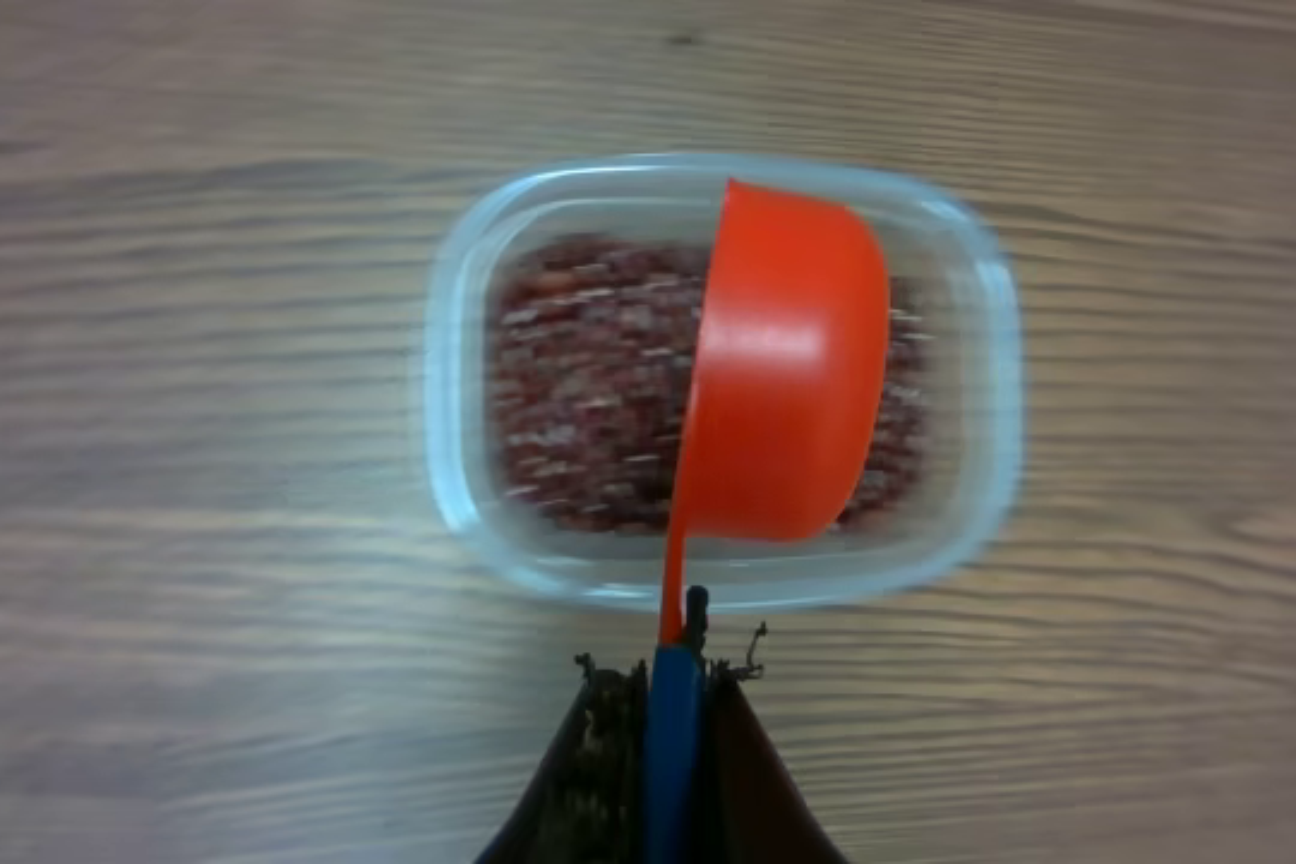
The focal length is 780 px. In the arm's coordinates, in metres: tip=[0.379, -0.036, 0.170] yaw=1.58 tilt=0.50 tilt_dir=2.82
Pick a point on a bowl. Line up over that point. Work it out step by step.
Bowl: at (646, 200)
Where the gripper would land: (612, 580)
Offset right in the picture ≈ 0.008 m
Offset up in the picture ≈ 0.102 m
Picture right, in the arm's axes = (cos(yaw), sin(yaw)) = (cos(1.58), sin(1.58)) = (-0.009, 1.000)
Picture up, in the arm's axes = (-sin(yaw), cos(yaw)) = (-1.000, -0.009)
Move = offset right × picture right + offset up × picture up = 0.008 × (-0.009, 1.000) + 0.102 × (-1.000, -0.009) = (-0.102, 0.007) m
Goal = tip + move = (0.379, -0.036) + (-0.102, 0.007) = (0.277, -0.029) m
Length of the move = √((-0.102)² + 0.007²) = 0.102 m
Lined up to begin with (within 0.02 m)? 0.102 ≥ 0.02, so no
